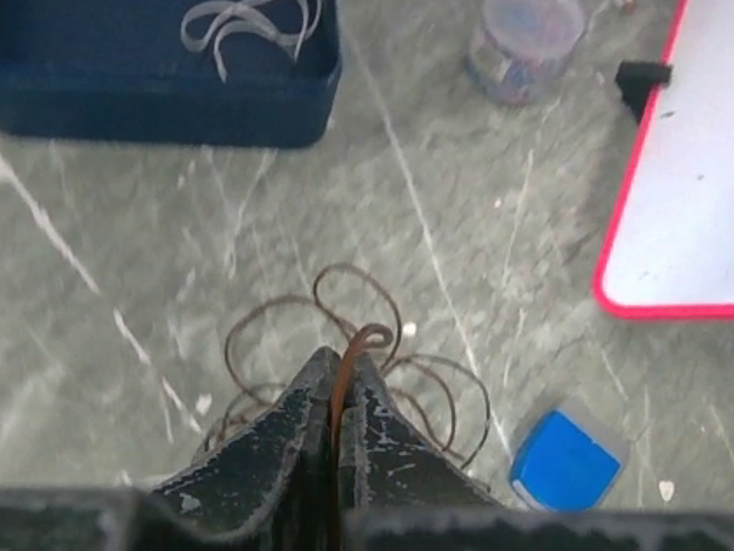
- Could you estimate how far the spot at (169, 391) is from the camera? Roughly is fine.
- About 36 centimetres.
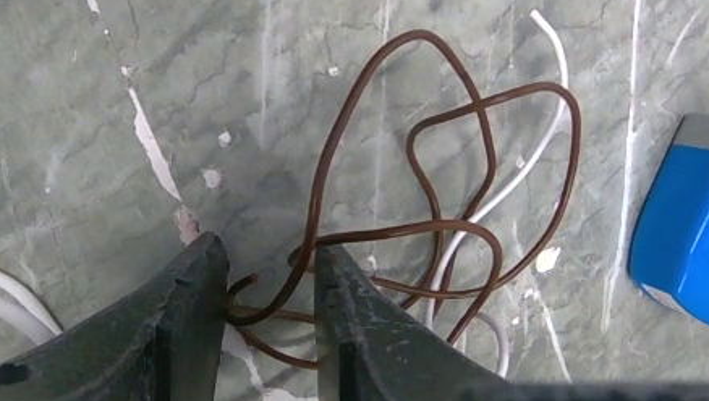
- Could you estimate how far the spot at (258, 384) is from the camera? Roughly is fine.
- About 16 centimetres.
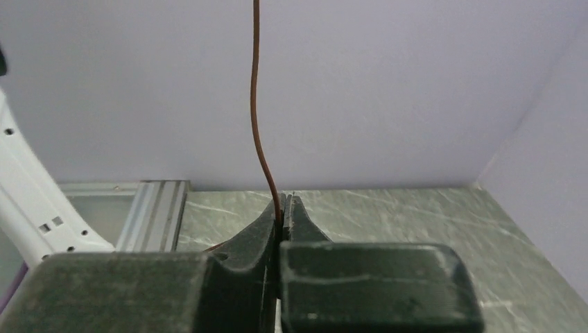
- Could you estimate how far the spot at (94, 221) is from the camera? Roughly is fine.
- About 53 centimetres.
